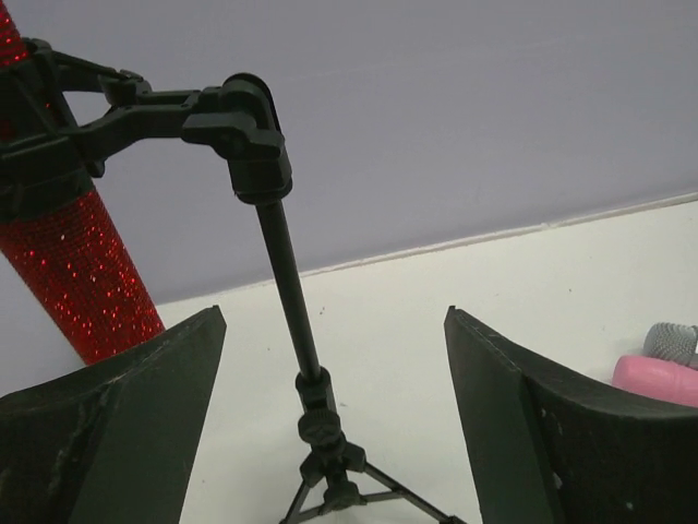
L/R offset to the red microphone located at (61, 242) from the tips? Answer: 3.8 in left, approximately.
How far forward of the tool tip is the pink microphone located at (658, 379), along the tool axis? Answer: About 2.9 in.
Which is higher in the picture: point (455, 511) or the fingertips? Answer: In the picture, the fingertips appear higher than point (455, 511).
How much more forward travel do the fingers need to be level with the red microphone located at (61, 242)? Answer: About 0.8 in, forward only.
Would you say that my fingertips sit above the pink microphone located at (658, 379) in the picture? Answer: Yes.
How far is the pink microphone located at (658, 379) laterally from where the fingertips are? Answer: 10.3 in right.
